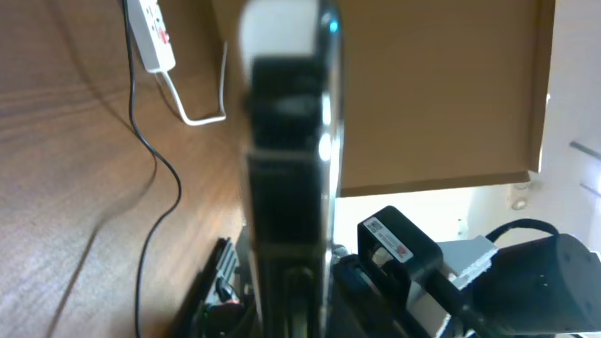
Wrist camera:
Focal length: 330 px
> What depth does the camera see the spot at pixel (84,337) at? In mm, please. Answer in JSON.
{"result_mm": 312}
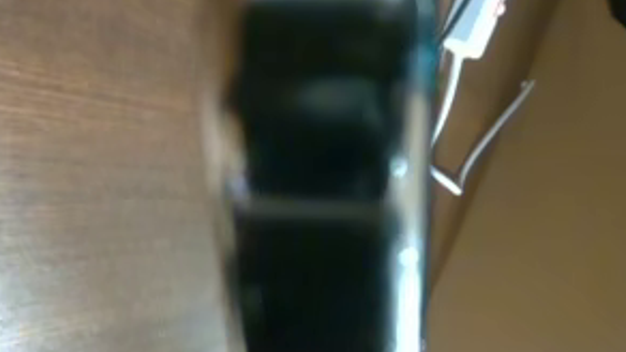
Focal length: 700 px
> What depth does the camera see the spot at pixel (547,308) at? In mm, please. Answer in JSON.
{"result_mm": 901}
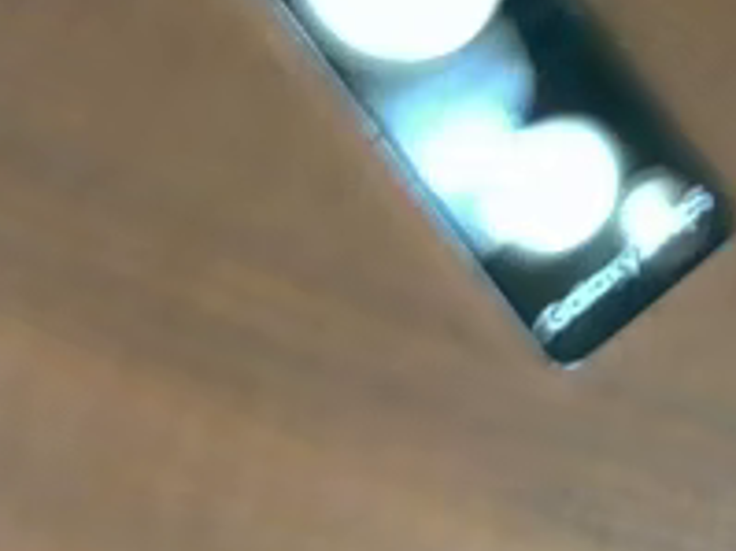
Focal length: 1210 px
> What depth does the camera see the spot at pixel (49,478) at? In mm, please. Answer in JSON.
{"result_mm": 329}
